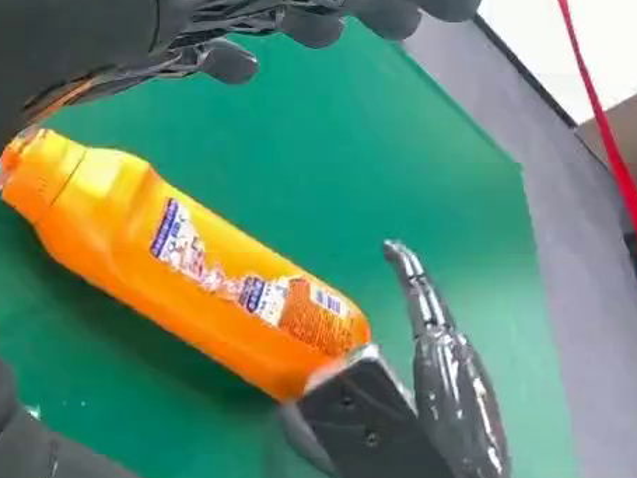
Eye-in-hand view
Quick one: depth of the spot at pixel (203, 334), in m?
0.375m.
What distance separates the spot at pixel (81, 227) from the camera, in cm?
33.1cm.
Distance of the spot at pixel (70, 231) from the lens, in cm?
33.1cm.
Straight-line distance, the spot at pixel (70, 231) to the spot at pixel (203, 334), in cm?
10.3cm.
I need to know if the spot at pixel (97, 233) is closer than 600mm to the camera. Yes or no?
Yes.
